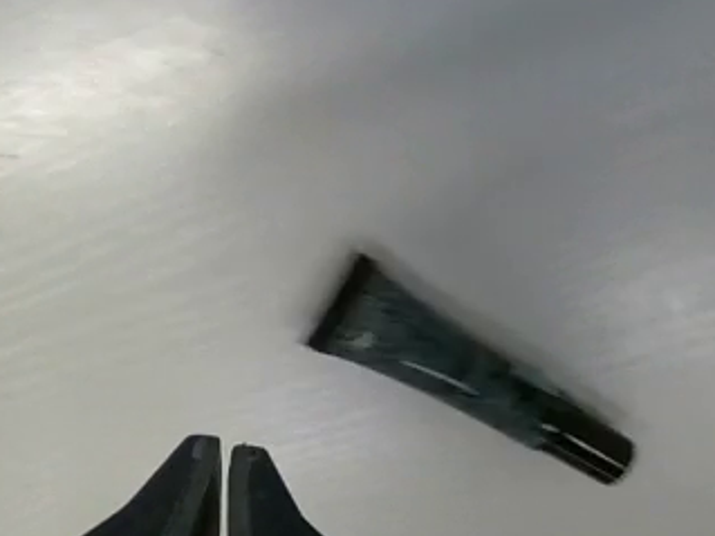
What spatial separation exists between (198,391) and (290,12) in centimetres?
10.4

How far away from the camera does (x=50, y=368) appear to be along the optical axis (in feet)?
0.796

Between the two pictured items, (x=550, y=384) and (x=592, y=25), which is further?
(x=550, y=384)

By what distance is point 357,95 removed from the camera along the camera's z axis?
0.751ft

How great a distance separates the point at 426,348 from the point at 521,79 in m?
0.073

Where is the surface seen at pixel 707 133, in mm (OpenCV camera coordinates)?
(87, -33, 237)

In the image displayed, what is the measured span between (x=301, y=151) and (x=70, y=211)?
0.208 ft

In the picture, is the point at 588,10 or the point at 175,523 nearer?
the point at 175,523

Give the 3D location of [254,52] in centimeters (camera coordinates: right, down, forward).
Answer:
(-2.6, -5.3, 22.5)

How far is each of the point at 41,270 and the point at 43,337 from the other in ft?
0.065

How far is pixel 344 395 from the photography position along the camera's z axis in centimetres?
25.0

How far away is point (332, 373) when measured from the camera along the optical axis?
24.9 centimetres

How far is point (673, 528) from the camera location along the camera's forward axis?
0.881ft

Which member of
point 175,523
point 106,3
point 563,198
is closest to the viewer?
point 175,523

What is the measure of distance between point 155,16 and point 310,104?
0.144ft

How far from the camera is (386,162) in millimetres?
234

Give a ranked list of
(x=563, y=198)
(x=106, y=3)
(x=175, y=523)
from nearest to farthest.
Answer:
(x=175, y=523)
(x=106, y=3)
(x=563, y=198)

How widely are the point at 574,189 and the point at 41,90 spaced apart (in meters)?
0.140

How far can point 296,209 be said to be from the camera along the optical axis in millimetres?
235

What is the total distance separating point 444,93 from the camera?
230 mm

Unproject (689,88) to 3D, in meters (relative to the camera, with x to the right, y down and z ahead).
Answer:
(0.082, -0.044, 0.234)

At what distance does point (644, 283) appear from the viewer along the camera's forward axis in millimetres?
247
